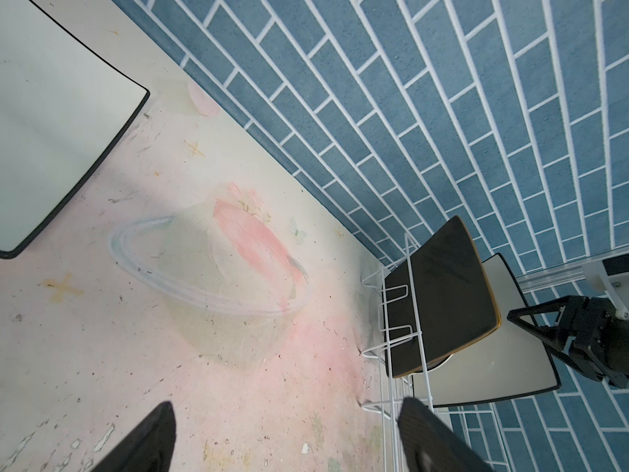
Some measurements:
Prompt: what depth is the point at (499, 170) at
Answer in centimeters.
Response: 53.7 centimeters

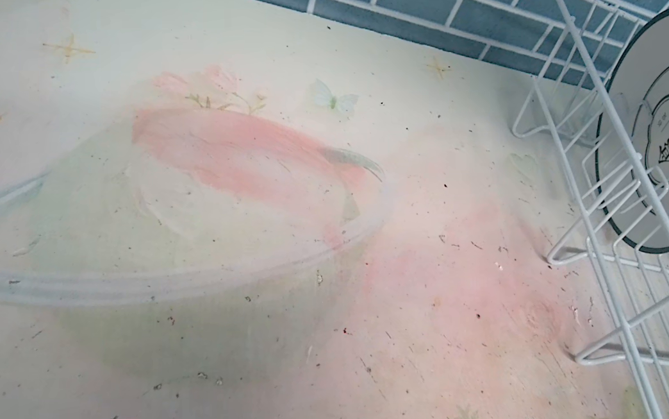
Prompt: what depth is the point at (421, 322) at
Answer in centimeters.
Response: 28.3 centimeters

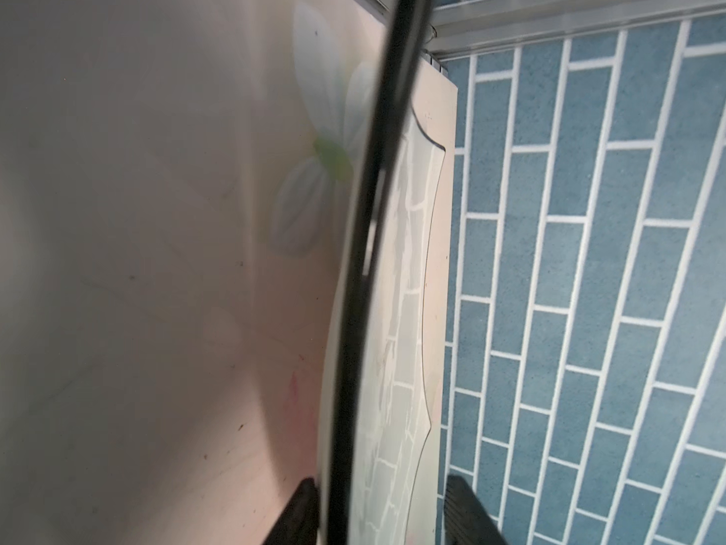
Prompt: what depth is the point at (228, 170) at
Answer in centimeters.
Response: 10.2 centimeters

